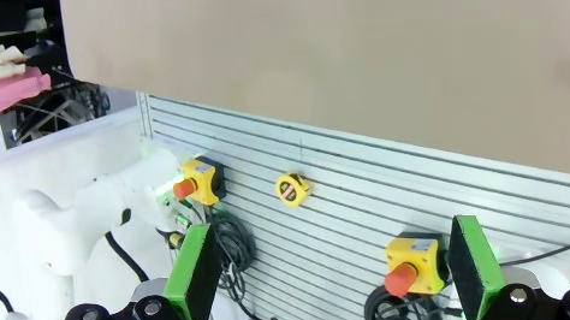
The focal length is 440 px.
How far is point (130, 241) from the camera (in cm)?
198.1
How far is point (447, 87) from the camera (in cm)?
41.6
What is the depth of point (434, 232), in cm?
63.2
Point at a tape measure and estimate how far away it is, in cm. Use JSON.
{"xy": [294, 187], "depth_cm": 75.3}
